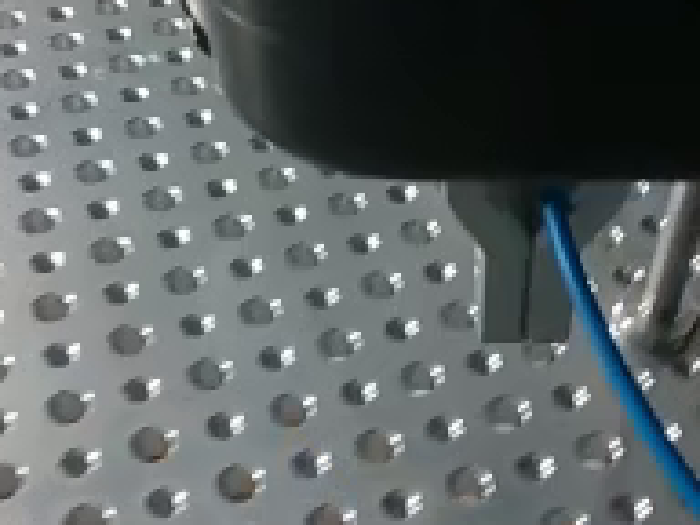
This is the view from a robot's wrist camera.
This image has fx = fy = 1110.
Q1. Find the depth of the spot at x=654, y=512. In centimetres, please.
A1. 21.1 centimetres, roughly.

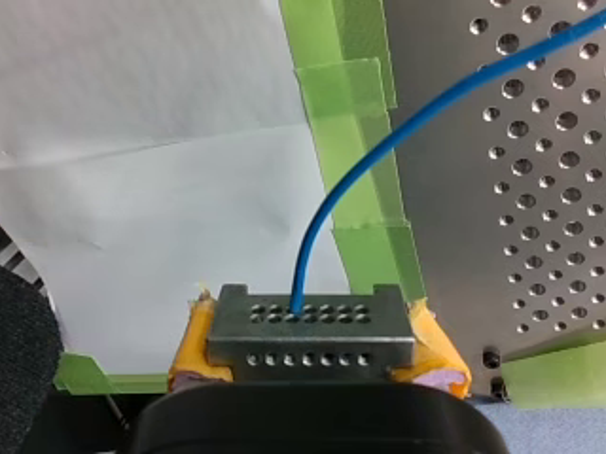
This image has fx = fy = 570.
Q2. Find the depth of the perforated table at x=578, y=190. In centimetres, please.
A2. 27.2 centimetres, roughly.

